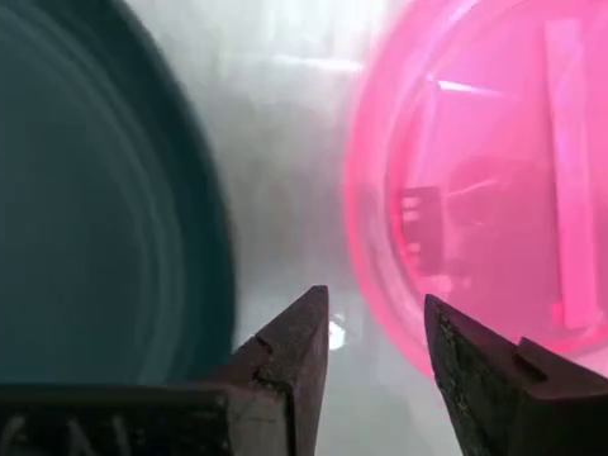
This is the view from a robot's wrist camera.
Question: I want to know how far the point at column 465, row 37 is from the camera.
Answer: 11.6 cm or so.

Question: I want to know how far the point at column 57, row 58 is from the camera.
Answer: 11.3 cm or so.

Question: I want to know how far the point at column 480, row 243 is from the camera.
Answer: 12.6 cm or so.

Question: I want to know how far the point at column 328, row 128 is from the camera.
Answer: 12.3 cm or so.

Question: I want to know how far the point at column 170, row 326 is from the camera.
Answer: 13.0 cm or so.

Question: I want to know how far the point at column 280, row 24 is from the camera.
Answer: 11.6 cm or so.

